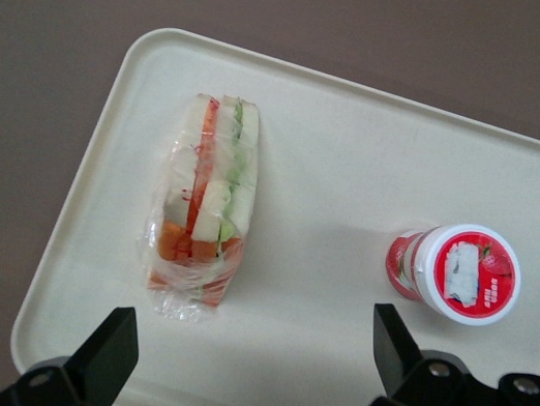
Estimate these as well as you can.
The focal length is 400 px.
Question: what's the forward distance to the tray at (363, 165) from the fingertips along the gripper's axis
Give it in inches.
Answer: About 6 in.

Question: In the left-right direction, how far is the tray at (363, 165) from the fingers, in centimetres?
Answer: Right by 7 cm.

